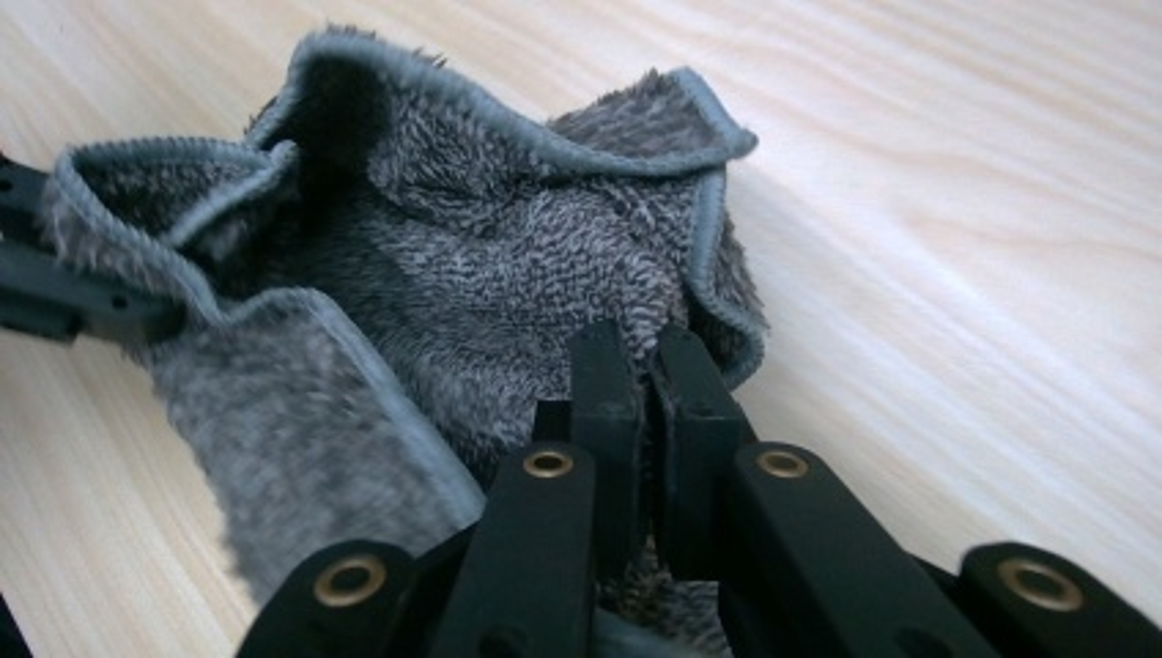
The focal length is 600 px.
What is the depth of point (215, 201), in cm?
11.9
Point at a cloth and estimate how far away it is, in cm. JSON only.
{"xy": [390, 245], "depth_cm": 15.2}
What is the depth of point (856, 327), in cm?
14.9
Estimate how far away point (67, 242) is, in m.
0.106
